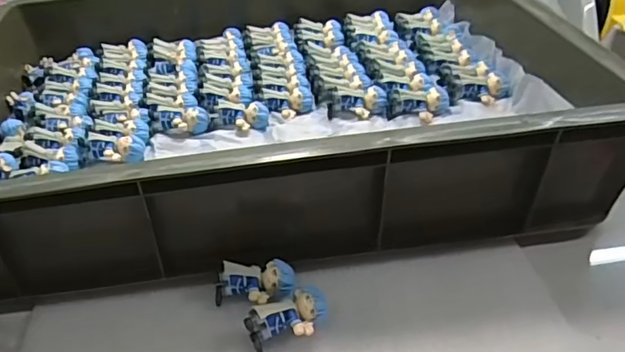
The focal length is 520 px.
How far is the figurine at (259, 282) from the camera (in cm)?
41.1
